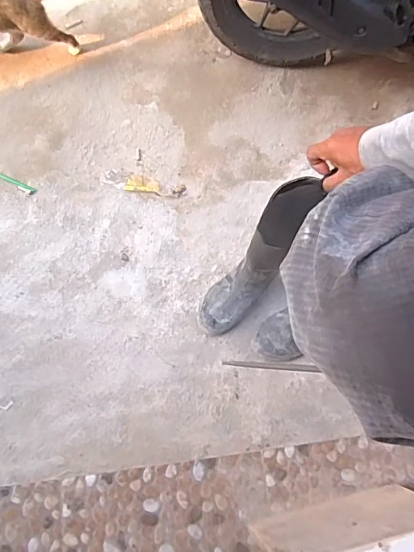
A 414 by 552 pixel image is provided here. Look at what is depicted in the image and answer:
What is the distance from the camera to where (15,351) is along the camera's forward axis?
3.269 feet

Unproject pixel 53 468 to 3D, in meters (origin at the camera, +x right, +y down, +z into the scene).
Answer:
(-0.309, 0.376, 0.930)

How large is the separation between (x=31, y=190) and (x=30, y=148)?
12.2 centimetres

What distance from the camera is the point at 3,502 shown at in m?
0.903

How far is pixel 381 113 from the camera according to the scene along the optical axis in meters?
1.341

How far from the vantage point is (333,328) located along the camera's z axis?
0.280 meters

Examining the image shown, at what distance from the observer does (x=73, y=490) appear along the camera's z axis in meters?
0.928

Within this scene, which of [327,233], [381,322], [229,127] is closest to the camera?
[381,322]

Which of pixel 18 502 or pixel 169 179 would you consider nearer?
pixel 18 502

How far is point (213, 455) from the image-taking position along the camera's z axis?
0.980 meters

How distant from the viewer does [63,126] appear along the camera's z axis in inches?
45.95

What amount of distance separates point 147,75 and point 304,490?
108.0cm

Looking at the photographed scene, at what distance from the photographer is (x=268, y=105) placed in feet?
4.228

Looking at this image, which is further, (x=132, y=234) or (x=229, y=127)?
(x=229, y=127)

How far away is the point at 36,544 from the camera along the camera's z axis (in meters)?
0.902

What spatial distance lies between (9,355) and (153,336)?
0.320 meters

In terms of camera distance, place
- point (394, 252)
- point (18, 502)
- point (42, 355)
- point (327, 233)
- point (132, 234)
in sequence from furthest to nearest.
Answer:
point (132, 234) → point (42, 355) → point (18, 502) → point (327, 233) → point (394, 252)

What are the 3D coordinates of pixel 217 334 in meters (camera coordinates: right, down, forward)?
(0.021, 0.127, 1.060)

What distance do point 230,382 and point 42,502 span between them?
1.443ft

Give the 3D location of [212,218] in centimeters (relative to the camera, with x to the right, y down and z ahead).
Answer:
(1.2, -15.4, 117.3)

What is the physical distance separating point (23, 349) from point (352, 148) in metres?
0.796

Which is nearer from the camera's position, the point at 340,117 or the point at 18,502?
the point at 18,502

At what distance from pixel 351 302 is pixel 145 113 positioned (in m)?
1.072
